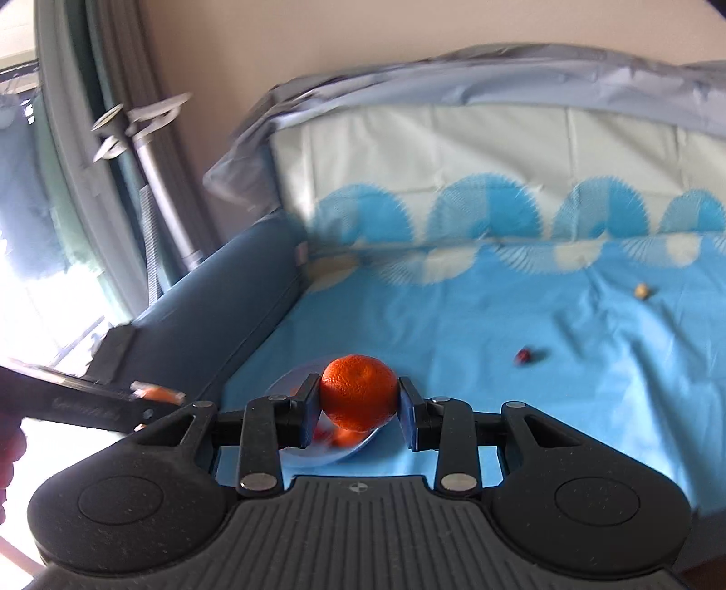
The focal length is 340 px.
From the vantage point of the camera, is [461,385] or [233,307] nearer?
[461,385]

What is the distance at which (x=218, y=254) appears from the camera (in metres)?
0.72

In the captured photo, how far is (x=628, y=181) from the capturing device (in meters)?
0.55

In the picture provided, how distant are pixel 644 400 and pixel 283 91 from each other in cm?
97.7

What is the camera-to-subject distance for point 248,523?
0.04 metres

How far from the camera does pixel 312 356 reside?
1.942 feet

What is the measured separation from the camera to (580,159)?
583 mm

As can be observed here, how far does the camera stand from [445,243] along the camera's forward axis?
758mm

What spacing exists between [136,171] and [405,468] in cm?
98.8

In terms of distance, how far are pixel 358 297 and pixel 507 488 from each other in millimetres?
676

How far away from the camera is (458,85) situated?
589 millimetres

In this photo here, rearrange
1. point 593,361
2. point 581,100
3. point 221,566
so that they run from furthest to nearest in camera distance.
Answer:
point 581,100, point 593,361, point 221,566

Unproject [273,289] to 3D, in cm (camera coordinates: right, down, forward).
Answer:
(-19.1, -3.3, 73.1)

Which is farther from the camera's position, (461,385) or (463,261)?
(463,261)

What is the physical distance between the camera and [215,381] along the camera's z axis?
1.748 feet

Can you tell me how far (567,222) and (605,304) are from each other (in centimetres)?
25.1

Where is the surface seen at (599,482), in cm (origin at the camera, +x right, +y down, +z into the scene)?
(4.7, 3.5, 4.8)

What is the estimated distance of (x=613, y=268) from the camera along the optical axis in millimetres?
547

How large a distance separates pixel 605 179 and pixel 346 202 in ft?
2.04

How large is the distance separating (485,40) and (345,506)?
95.4 centimetres

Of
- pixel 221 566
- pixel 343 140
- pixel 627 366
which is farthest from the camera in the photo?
pixel 343 140

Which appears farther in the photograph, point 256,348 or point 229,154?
point 229,154

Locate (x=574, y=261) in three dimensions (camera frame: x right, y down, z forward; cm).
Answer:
(45.0, -9.0, 60.9)
